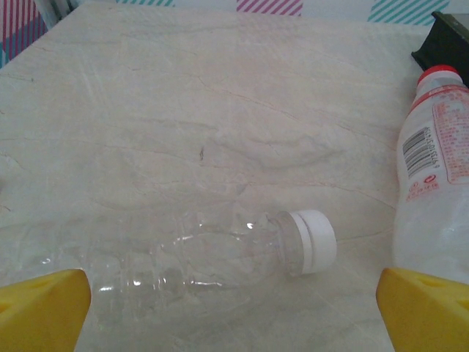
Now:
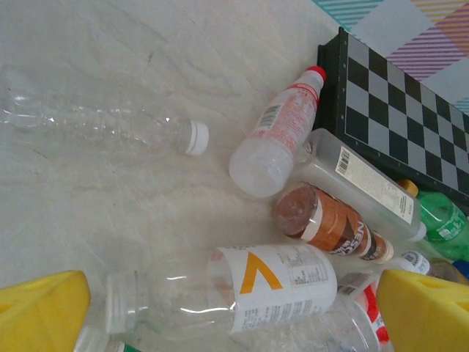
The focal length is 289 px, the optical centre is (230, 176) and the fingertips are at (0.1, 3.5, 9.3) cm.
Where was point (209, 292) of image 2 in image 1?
out of view
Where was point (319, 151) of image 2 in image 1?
out of view
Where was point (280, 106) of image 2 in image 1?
[429, 128]
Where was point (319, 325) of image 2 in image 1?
out of view
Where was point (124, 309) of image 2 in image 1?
out of view
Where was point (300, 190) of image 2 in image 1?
out of view
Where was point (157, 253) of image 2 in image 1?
out of view
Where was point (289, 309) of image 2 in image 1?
out of view
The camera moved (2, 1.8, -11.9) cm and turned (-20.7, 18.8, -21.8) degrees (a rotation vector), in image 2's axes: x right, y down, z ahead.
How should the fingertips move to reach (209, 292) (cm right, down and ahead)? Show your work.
In image 1: out of view, so can't triangulate
Depth by eye ~ 21.9 cm
Right of the camera = (x - centre x) * depth / focal length = (209 - 230) * 21.9 / 289 = -1.6 cm
Down from the camera = (y - centre y) * depth / focal length = (292 - 176) * 21.9 / 289 = 8.8 cm
Offset = (right, down, depth) - fingertips = (-1.6, 8.8, 21.9) - (0.1, 3.5, 9.3) = (-1.7, 5.3, 12.6) cm
Is that point where the fingertips would close? no
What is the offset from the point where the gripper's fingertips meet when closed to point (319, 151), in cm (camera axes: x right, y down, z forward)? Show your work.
In image 1: out of view, so can't triangulate
Depth by eye ~ 29.8 cm
Right of the camera = (x - centre x) * depth / focal length = (319 - 230) * 29.8 / 289 = 9.2 cm
Down from the camera = (y - centre y) * depth / focal length = (151 - 176) * 29.8 / 289 = -2.6 cm
Offset = (right, down, depth) - fingertips = (9.2, -2.6, 29.8) - (0.1, 3.5, 9.3) = (9.1, -6.1, 20.5) cm
Is that point where the fingertips would close? no
